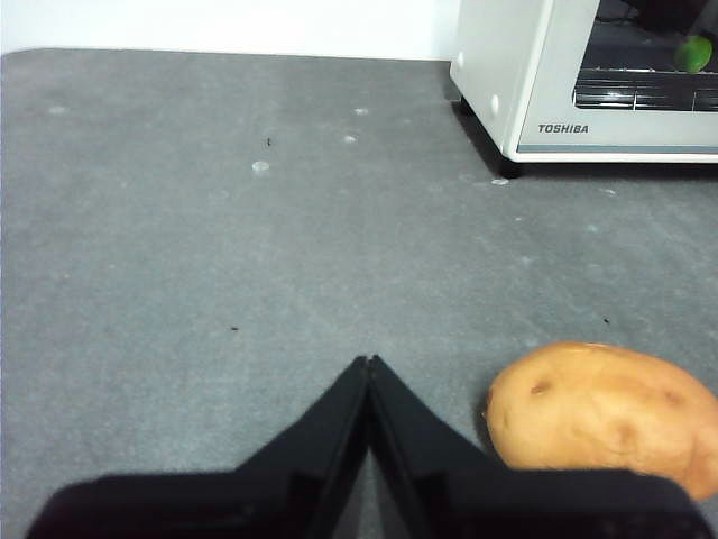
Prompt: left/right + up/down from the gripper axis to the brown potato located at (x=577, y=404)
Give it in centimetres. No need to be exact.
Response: right by 8 centimetres, then down by 4 centimetres

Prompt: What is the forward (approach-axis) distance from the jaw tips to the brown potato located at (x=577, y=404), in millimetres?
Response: 57 millimetres

